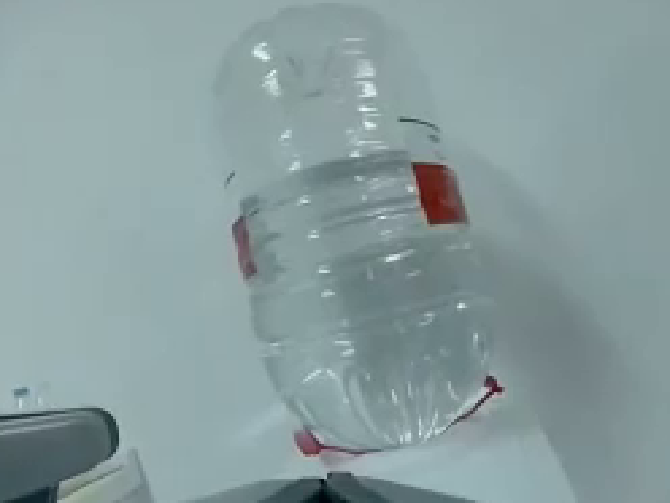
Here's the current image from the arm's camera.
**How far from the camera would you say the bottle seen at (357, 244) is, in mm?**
The bottle seen at (357, 244) sits about 334mm away.

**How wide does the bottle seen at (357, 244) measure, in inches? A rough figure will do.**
I'd put it at 8in.

